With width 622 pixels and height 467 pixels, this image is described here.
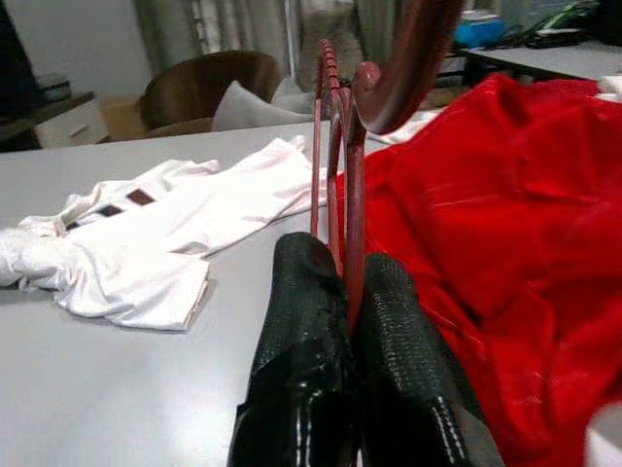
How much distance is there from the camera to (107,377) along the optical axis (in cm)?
25.9

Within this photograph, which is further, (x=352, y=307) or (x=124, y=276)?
(x=124, y=276)

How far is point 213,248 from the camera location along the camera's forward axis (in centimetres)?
38.0

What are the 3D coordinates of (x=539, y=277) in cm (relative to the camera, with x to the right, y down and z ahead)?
(13.0, 2.7, 22.2)

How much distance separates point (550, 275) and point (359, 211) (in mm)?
190

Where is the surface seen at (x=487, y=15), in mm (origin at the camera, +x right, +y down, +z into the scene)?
(615, -742, 1363)

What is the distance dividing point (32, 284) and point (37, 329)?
6.0 centimetres

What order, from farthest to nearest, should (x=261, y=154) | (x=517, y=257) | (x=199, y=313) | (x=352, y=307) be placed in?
1. (x=261, y=154)
2. (x=199, y=313)
3. (x=517, y=257)
4. (x=352, y=307)

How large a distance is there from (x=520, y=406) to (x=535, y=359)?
2.7cm

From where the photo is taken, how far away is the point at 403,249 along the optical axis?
0.31 meters

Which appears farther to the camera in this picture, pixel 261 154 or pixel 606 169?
pixel 261 154

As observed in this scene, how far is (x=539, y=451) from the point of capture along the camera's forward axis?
17.0 centimetres

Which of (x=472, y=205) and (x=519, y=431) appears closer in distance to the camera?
(x=519, y=431)

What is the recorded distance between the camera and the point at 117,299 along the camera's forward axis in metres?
0.31

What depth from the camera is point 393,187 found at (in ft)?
1.14

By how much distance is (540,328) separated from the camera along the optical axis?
0.21 meters

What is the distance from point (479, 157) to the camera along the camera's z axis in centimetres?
28.7

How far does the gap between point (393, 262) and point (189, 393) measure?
8.20 inches

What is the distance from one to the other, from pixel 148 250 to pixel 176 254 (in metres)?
0.04

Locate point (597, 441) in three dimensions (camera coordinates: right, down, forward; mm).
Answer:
(140, 103, 193)

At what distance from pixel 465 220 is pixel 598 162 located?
103 millimetres

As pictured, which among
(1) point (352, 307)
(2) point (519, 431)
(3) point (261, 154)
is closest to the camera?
(1) point (352, 307)

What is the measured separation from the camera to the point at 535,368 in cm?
19.1
